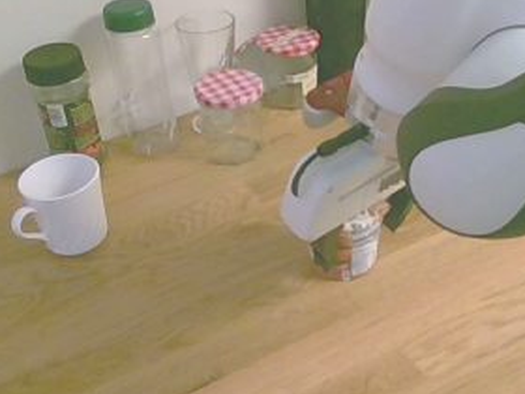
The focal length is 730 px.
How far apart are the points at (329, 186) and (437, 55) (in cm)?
13.0
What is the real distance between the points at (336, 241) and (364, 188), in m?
0.078
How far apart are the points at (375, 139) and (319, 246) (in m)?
0.157
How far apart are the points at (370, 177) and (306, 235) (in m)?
0.070
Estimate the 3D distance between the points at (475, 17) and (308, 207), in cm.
19.0
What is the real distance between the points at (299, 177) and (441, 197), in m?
0.149
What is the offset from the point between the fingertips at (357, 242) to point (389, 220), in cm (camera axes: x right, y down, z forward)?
3.3, -2.2, 1.1
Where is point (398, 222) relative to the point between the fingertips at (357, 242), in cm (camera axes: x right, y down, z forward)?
4.1, -2.0, 0.2
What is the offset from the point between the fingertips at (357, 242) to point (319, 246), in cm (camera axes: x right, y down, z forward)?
-3.9, 0.0, -4.9
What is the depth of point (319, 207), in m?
0.565
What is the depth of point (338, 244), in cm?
66.5
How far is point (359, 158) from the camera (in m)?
0.563
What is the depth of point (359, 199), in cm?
60.4
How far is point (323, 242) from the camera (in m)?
0.662
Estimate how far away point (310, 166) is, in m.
0.544
